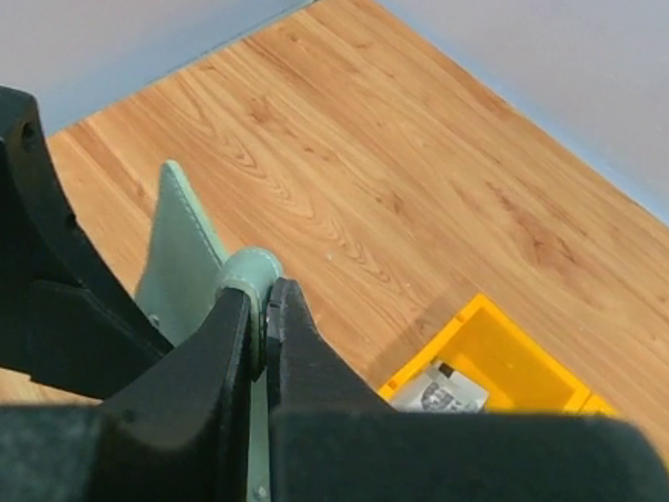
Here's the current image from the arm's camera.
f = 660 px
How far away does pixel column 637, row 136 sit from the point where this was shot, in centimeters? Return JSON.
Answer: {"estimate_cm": 76.3}
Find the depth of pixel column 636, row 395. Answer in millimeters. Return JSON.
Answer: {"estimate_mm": 656}
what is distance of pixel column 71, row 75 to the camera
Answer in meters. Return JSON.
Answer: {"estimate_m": 0.663}
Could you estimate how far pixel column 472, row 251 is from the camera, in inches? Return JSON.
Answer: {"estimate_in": 27.6}
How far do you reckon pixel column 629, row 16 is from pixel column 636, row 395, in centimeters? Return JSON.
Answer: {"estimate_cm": 38.6}
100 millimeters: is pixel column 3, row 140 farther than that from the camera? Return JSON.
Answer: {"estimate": true}
